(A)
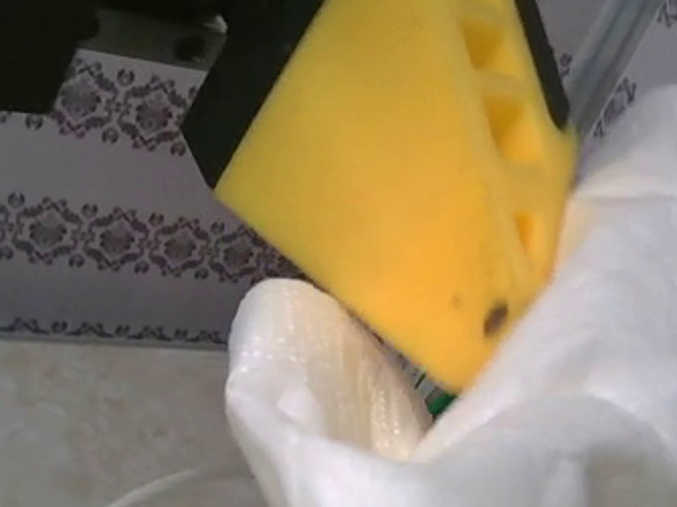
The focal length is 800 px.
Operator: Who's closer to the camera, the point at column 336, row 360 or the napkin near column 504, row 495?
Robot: napkin near column 504, row 495
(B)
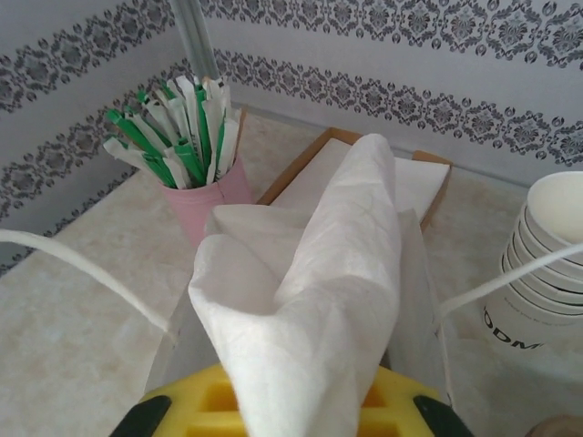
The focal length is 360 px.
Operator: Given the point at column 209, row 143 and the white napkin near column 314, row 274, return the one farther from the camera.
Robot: point at column 209, row 143
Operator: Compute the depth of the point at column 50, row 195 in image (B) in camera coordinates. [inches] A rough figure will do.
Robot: 25
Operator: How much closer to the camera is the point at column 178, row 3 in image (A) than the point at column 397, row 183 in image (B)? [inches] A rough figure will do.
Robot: 15
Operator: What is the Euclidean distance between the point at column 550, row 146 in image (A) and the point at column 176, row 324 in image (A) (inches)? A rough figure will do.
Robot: 31
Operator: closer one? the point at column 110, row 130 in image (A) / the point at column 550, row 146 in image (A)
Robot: point at column 550, row 146 in image (A)
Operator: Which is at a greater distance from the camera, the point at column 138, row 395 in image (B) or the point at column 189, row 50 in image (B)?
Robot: point at column 189, row 50 in image (B)
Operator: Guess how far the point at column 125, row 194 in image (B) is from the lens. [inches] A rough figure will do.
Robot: 25
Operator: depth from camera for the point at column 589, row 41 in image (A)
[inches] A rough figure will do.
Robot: 32
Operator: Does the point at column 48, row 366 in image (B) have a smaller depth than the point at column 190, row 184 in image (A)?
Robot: Yes
